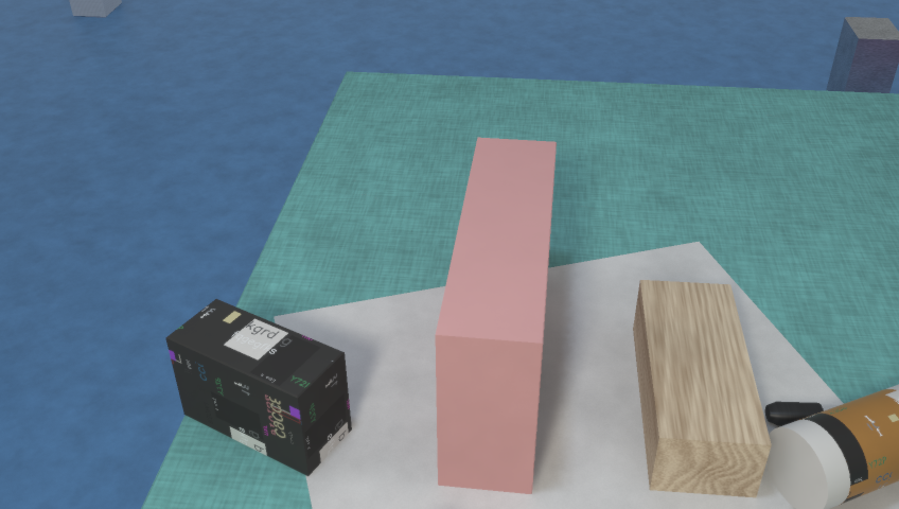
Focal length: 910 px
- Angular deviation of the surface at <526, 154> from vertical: 90 degrees
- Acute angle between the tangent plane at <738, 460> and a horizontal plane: 90 degrees
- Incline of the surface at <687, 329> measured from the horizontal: 0 degrees
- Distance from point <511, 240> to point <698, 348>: 5 in
